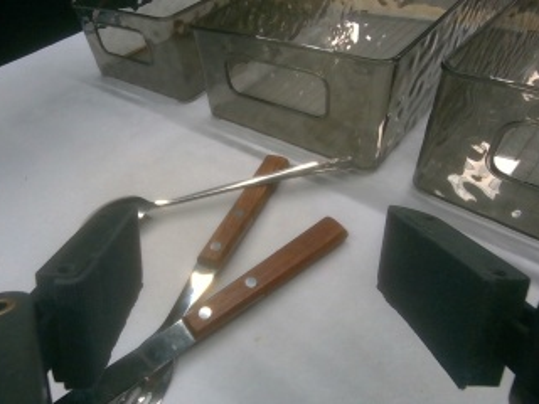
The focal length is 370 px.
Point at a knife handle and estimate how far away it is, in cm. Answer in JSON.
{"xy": [211, 313], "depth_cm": 17.1}
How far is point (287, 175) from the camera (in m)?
0.24
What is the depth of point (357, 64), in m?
0.19
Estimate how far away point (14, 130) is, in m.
0.35
